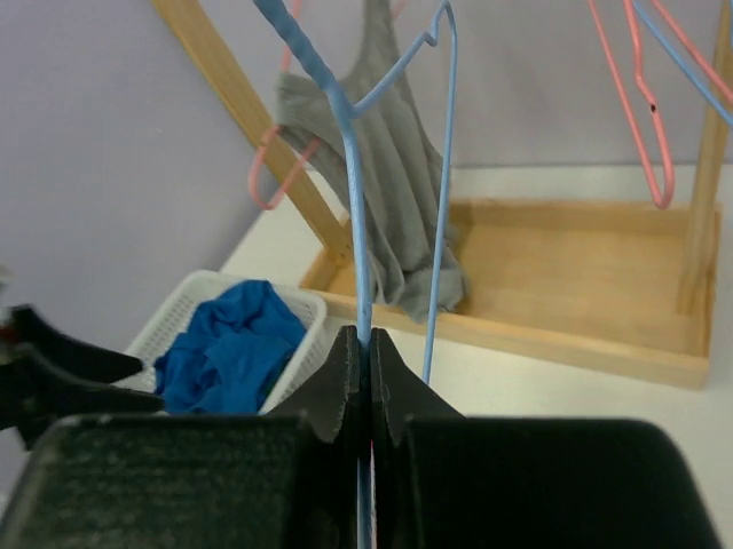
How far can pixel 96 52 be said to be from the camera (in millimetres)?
764

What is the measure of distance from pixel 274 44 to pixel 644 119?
63.9 cm

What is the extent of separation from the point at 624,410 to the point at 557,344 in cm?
9.9

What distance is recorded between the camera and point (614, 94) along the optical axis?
63.7cm

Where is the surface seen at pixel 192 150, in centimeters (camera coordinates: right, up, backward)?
(-37.7, 27.3, -94.3)

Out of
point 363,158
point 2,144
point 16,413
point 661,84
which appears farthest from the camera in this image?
point 2,144

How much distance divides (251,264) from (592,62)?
2.319ft

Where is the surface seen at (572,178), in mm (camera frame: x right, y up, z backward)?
(337, 169, -748)

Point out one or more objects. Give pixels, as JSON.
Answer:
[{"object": "bare blue hanger", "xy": [359, 230]}]

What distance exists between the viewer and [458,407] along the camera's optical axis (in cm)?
57.7

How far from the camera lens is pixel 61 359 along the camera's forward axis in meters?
0.42

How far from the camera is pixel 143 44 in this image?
828mm

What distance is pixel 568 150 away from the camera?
2.446 feet

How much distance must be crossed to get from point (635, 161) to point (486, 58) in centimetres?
29.1

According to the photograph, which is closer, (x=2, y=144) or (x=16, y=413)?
(x=16, y=413)

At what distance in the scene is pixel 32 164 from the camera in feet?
2.34

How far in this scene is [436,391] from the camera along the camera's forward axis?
604 millimetres

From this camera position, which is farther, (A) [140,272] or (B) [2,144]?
(A) [140,272]
